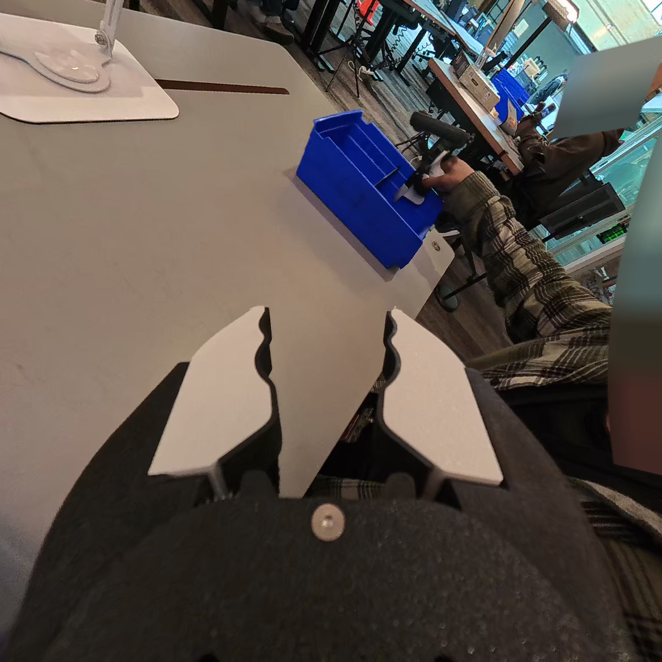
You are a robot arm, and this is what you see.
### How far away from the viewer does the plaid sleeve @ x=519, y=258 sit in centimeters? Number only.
54.5

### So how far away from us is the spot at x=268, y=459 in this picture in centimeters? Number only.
7.5

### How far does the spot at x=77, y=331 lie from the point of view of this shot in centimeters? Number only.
26.2

